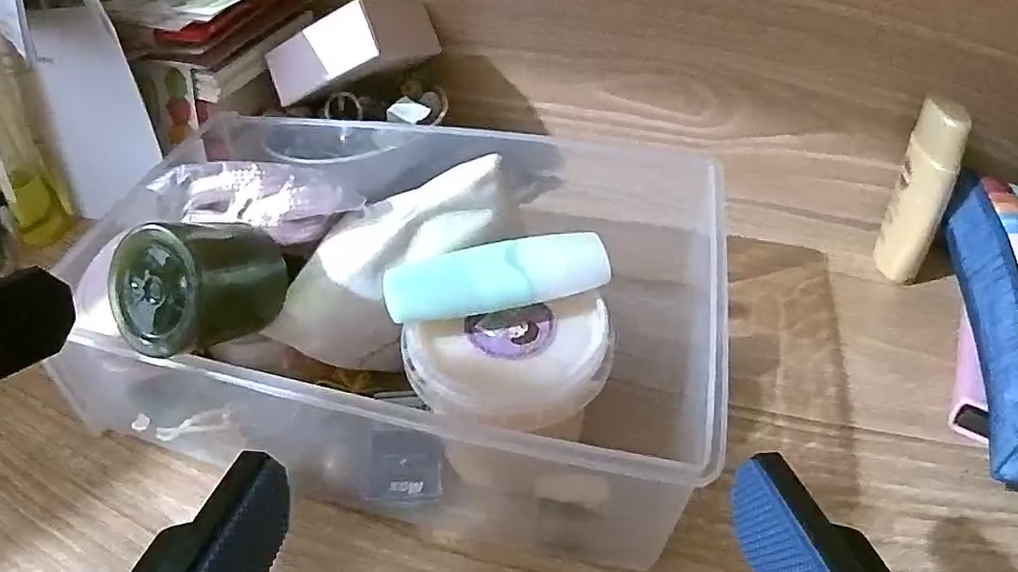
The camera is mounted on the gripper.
the mint tube span across	0.8 inches
nearer to lens (the dark green bottle / the white tub)	The dark green bottle
the mint tube tip-to-tip length	2.8 inches
the mint tube distance from lens	7.8 inches
